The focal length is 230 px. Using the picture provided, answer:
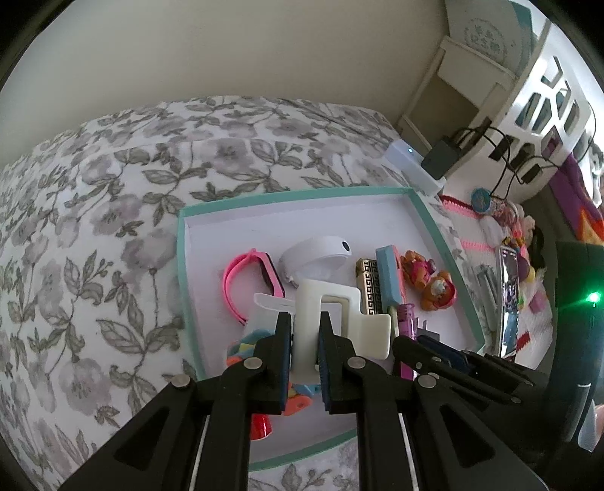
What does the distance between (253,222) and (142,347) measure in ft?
0.55

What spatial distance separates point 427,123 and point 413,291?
0.46 meters

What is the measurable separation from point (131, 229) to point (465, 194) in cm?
56.0

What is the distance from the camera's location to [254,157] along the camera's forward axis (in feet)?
0.94

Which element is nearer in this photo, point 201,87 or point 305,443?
point 305,443

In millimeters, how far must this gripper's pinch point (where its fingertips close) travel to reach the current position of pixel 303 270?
77

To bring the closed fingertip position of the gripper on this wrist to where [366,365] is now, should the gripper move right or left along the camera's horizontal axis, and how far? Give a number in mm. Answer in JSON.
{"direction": "right", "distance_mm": 23}

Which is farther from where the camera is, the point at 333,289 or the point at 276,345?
the point at 333,289

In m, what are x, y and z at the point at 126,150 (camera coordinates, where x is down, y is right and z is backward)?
(-0.154, -0.247, -0.232)

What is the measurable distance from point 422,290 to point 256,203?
0.657ft

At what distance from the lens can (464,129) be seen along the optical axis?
0.24m

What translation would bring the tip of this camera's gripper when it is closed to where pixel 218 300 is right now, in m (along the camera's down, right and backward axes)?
(0.001, -0.073, -0.064)

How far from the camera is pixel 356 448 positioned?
157mm

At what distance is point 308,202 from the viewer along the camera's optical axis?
25.2 cm

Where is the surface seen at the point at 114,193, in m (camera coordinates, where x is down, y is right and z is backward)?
(-0.085, -0.239, -0.218)

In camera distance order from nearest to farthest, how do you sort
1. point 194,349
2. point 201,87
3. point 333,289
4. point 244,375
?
point 244,375 < point 333,289 < point 194,349 < point 201,87

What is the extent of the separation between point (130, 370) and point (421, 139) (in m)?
0.66

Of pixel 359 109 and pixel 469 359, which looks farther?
pixel 359 109

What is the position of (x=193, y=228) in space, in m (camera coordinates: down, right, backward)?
(-0.032, -0.111, -0.219)

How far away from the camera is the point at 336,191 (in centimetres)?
25.1

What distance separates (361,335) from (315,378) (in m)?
0.04

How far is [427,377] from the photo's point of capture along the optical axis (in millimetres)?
65

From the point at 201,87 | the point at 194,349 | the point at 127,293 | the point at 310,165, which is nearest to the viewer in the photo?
the point at 194,349

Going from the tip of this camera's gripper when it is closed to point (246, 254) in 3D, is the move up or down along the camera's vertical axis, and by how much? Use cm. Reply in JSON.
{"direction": "up", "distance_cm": 3.9}

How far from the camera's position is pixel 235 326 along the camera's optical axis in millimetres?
188

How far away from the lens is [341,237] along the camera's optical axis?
0.832 feet

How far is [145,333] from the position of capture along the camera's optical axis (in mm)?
167
